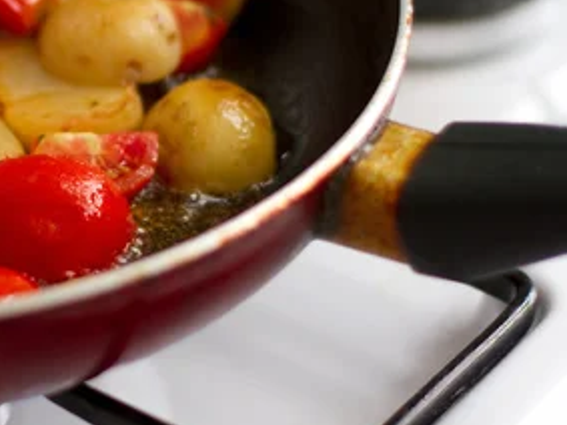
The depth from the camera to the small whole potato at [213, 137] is 516 mm.
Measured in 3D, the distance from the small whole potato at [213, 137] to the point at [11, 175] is 65 mm.
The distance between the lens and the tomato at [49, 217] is 473 mm.
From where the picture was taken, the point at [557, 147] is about 422 mm away.
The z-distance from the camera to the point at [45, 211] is 474 mm.
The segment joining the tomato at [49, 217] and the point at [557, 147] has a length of 124 mm.
